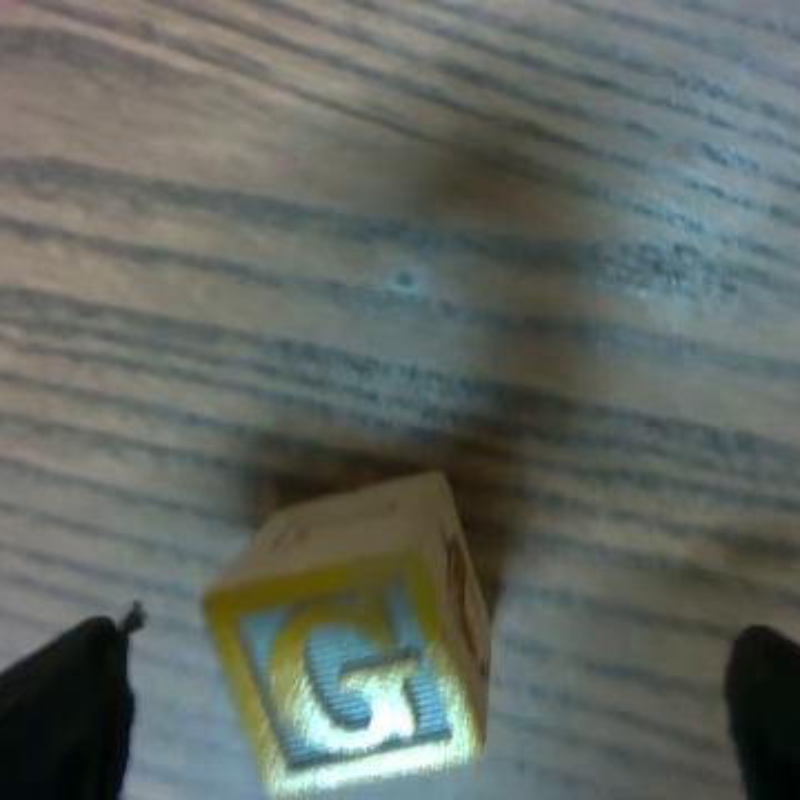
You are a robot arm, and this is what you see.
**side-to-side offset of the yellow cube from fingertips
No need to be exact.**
12 millimetres left

